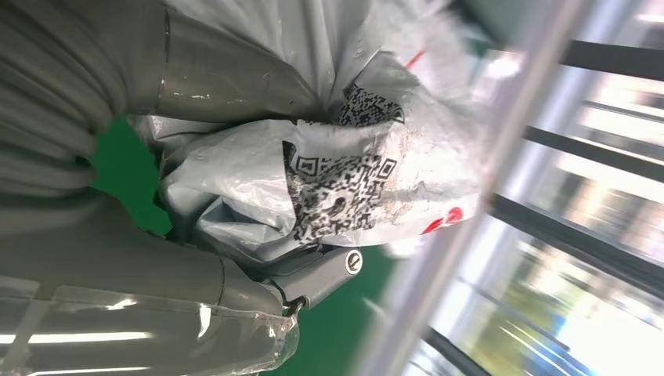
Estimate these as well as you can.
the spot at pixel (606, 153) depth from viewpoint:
239.2cm
